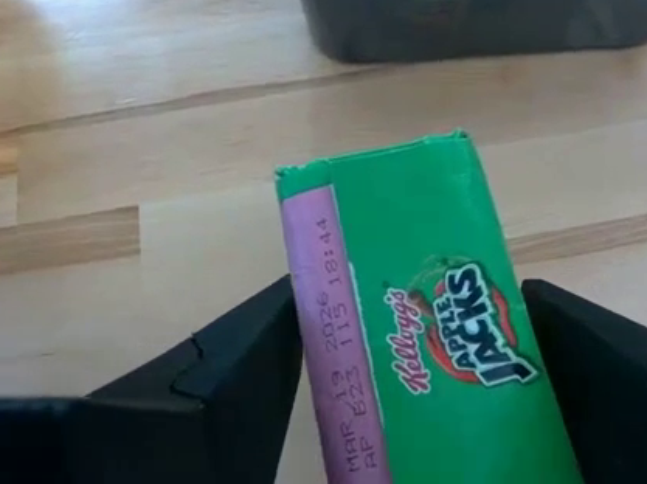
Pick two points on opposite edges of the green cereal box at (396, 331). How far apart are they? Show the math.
Real size ≈ 3.7 cm
Opposite edges: (306, 350), (525, 305)
Apparent size = √((525 − 306)² + (350 − 305)²) = 224 px
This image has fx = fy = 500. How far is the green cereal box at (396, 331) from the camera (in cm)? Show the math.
Depth = focal length × real size / apparent size = 500 × 3.7 / 224 = 8.3 cm
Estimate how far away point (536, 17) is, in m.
0.214
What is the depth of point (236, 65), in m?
0.243
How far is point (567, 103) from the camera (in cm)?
23.6
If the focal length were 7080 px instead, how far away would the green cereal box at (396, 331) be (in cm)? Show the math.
Depth = focal length × real size / apparent size = 7080 × 3.7 / 224 = 116.9 cm
